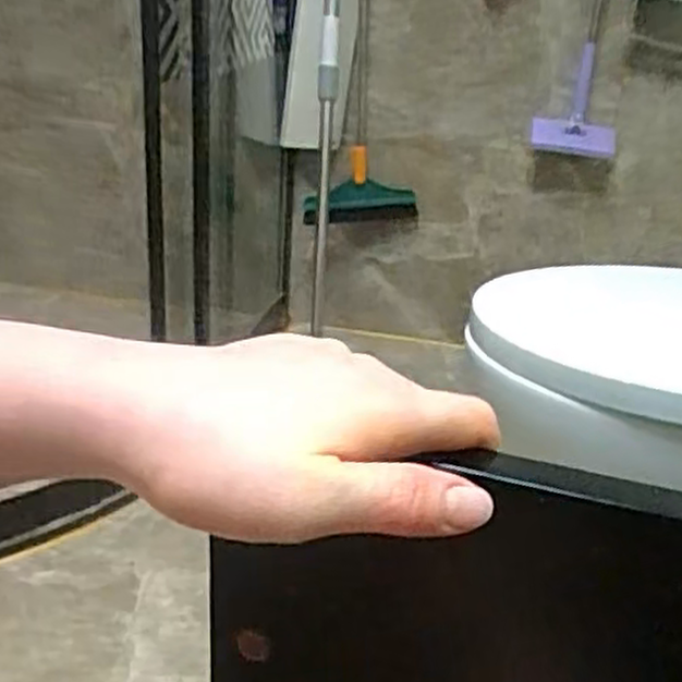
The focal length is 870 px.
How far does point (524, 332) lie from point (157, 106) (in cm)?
109.8

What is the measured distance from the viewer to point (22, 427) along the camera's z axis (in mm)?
260

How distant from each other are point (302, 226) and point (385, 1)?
46.3cm

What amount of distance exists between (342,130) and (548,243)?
1.498 ft

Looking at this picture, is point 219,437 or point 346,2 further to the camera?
point 346,2

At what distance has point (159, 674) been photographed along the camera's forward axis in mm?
1036

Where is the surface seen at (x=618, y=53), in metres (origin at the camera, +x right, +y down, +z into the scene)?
(0.484, -0.499, 1.463)

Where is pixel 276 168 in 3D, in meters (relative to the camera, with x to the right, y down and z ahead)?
(-0.122, -0.351, 1.809)

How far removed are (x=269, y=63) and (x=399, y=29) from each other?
9.59 inches

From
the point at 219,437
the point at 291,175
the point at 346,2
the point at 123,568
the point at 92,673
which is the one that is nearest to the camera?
the point at 219,437

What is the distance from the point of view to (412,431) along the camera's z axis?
11.07 inches

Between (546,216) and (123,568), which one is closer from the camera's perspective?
(123,568)

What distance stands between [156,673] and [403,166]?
3.464 feet

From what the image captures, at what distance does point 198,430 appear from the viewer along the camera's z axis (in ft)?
0.845

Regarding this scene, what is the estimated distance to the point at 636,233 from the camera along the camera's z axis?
162.8 cm

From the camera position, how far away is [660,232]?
1.616m

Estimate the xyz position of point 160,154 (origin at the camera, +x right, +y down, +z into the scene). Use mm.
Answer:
(-380, -407, 1973)

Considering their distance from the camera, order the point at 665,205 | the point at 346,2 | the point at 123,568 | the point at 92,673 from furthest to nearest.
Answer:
1. the point at 665,205
2. the point at 346,2
3. the point at 123,568
4. the point at 92,673

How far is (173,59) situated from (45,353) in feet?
3.435

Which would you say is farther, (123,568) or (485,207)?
(485,207)

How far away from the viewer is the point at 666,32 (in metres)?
1.409

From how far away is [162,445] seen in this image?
254 millimetres

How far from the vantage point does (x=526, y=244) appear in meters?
1.699
